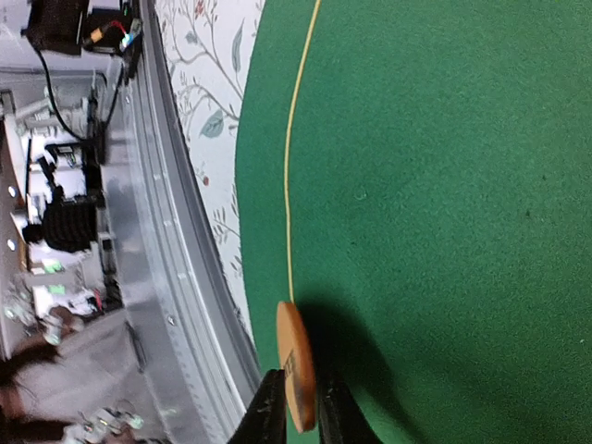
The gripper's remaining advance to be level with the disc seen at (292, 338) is 7 mm.
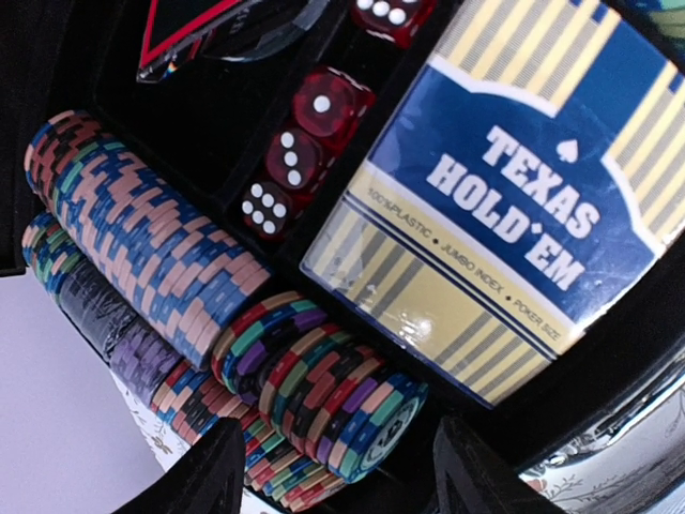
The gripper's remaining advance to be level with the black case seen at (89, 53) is 51 mm.
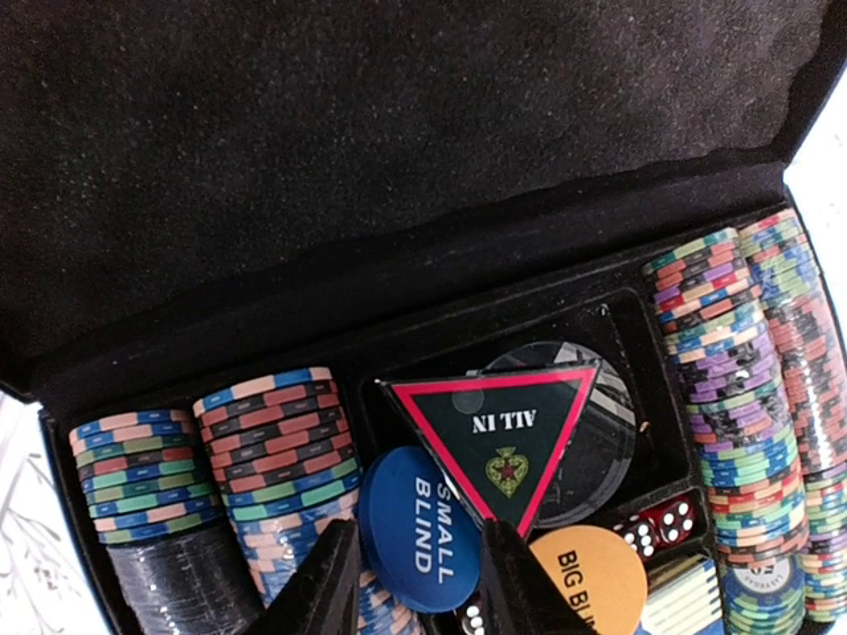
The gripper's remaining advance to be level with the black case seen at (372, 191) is 45 mm.
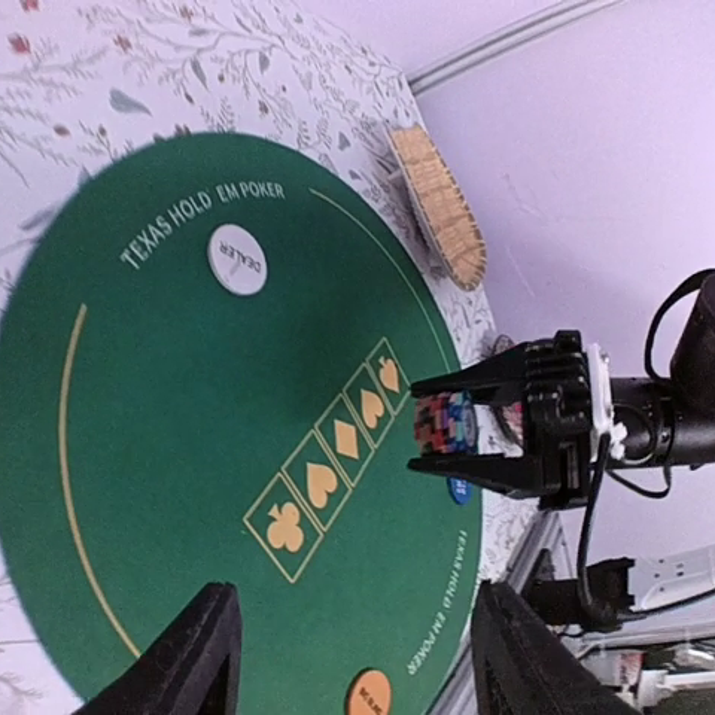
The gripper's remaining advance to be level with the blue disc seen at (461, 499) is 308 mm.
